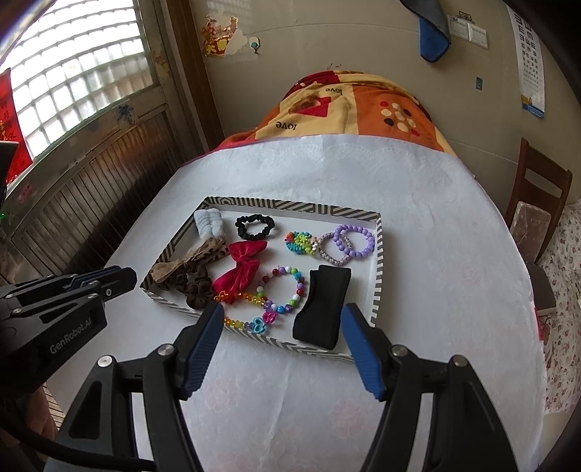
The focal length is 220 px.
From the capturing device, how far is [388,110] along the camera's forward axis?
18.65 inches

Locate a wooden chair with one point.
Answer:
(537,203)

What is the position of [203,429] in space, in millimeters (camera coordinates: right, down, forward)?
(-91, 213, 185)

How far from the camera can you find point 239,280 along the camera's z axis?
11.76 inches

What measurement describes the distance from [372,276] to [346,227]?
0.097m

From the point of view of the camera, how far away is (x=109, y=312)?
12.15 inches

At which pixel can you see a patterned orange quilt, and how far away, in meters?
[345, 104], 0.506 meters

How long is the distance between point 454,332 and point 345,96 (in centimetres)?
67.3

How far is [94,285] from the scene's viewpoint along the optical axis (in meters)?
0.100

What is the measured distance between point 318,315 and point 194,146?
825 mm

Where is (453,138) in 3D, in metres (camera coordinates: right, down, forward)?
(0.639, -0.404, 0.559)

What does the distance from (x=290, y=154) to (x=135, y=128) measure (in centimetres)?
48.2

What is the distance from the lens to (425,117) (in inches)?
18.56

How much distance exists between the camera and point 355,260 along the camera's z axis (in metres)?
0.316

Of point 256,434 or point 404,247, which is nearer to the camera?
point 256,434

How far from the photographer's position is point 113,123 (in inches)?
16.04

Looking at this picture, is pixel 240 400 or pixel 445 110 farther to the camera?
pixel 445 110

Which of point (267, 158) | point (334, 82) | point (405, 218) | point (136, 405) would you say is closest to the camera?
point (136, 405)

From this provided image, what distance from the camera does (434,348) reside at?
0.208 metres
